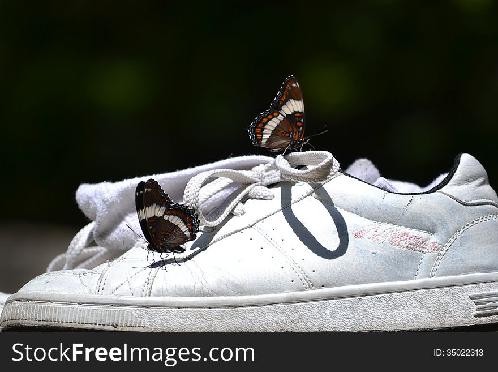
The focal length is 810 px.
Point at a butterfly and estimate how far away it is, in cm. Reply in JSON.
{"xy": [282, 120], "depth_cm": 45.6}
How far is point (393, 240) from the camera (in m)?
0.435
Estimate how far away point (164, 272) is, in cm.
43.1
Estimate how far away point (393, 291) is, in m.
0.428
